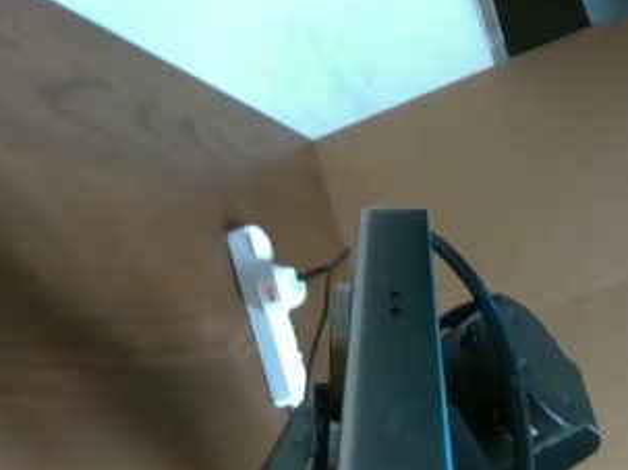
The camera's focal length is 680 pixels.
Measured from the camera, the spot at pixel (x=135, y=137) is 0.69 meters away.
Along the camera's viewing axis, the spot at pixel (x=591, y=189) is 1.02 meters out.
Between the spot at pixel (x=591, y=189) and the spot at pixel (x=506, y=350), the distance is 0.88 meters.
